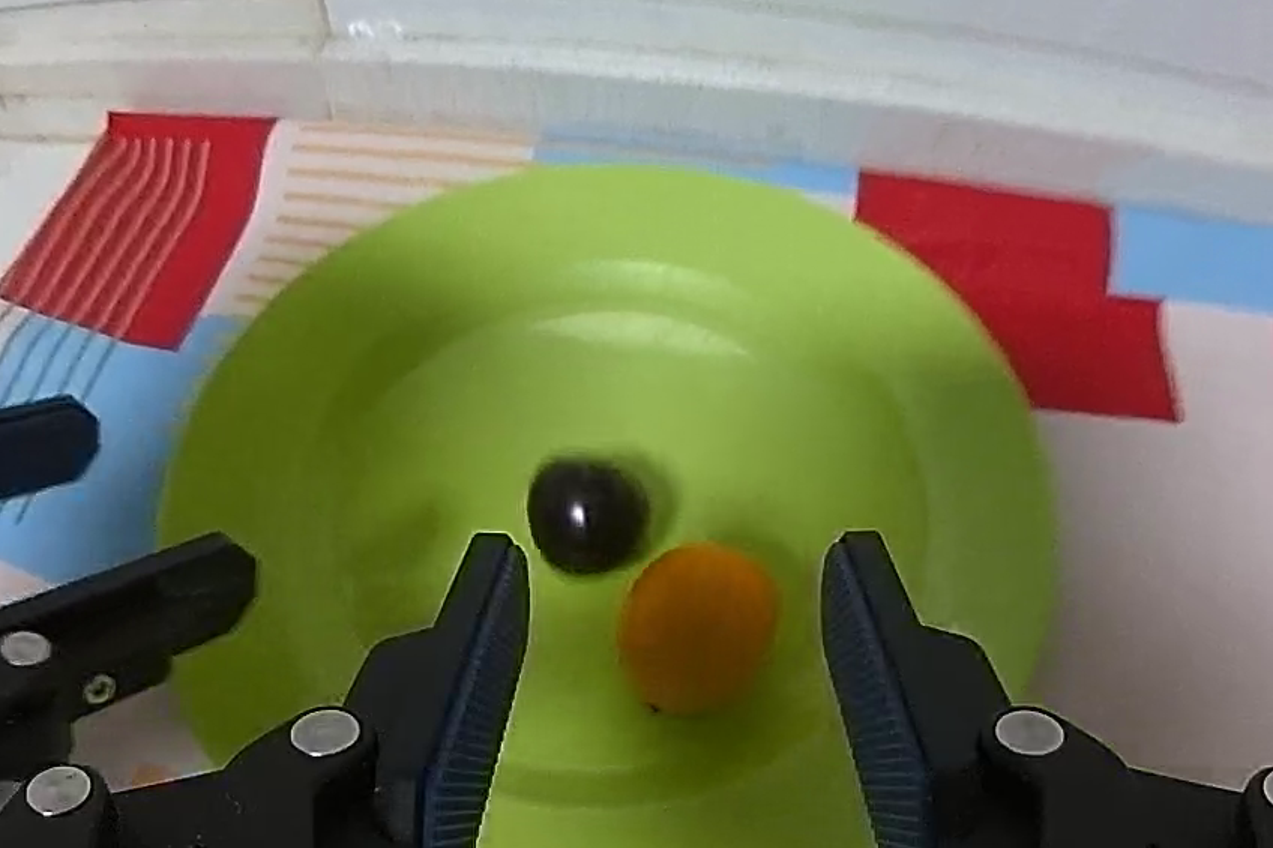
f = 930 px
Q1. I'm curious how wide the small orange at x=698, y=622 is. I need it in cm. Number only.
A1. 3.1

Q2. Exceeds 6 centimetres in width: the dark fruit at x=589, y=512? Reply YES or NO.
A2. NO

